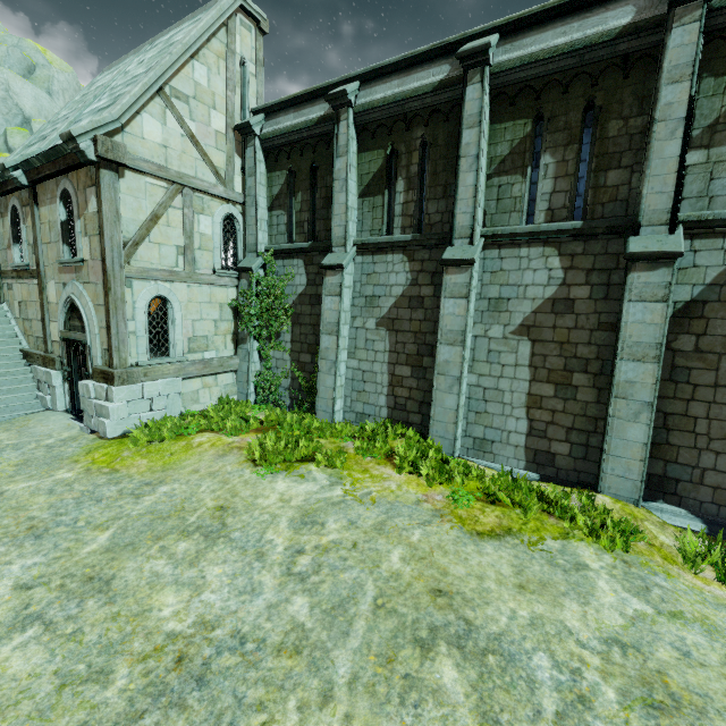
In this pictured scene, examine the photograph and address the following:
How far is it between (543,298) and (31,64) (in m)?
29.5

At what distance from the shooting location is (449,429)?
9.01 meters

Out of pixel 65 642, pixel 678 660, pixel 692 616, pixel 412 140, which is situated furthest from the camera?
pixel 412 140

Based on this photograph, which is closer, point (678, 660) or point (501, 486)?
point (678, 660)

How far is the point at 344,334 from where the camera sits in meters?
10.9

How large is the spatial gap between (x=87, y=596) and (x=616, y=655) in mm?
6300

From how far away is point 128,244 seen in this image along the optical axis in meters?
9.68

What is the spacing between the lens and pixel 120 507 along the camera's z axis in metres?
6.75

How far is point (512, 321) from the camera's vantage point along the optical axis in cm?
867

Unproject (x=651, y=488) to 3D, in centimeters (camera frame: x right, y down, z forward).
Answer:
(586, 254, 736)

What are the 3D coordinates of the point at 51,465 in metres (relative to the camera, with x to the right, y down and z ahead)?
(-7.13, 2.35, 8.31)

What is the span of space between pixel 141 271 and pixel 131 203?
1.76 metres

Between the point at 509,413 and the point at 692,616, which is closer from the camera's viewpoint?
the point at 692,616

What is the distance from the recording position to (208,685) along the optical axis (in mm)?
3656

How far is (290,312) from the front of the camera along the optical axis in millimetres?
12016

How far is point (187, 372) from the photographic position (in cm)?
1128

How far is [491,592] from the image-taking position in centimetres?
455

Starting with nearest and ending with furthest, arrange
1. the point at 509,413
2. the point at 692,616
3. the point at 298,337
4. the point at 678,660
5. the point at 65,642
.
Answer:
the point at 678,660
the point at 65,642
the point at 692,616
the point at 509,413
the point at 298,337

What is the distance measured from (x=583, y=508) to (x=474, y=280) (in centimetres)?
533

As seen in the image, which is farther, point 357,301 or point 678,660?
point 357,301

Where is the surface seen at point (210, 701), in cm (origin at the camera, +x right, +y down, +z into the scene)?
(-147, 327, 350)

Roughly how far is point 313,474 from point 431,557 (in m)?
3.17

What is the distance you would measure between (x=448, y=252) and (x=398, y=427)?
186 inches
